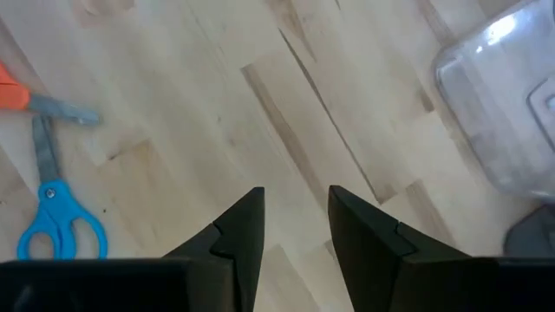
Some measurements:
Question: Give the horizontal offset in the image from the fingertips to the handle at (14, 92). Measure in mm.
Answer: left: 194 mm

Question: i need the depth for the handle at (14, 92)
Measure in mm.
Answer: 196 mm

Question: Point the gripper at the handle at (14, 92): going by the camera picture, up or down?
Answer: up

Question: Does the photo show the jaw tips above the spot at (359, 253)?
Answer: yes

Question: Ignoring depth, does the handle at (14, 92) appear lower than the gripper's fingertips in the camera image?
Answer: no

